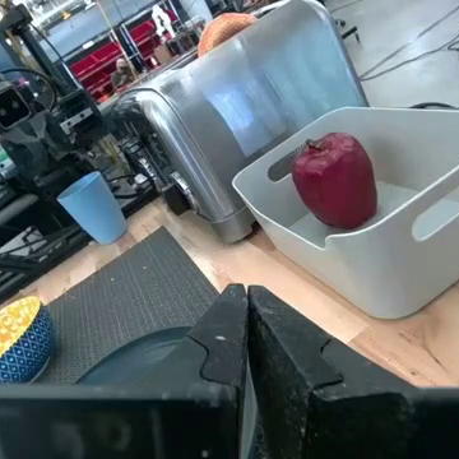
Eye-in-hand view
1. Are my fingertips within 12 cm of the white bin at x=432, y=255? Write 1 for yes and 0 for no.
0
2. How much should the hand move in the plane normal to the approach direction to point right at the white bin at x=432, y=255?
right 12.5 cm, down 4.5 cm
